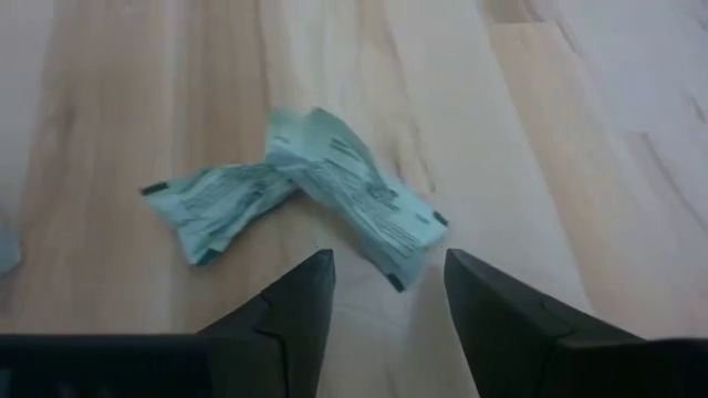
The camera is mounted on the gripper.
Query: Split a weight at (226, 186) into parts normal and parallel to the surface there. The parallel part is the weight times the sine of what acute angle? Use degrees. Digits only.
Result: 28
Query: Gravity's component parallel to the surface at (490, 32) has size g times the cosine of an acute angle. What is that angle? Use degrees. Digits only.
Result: 90
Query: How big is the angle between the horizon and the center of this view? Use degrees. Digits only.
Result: 67
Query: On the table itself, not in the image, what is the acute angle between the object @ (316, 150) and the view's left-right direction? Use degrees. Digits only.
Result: 39
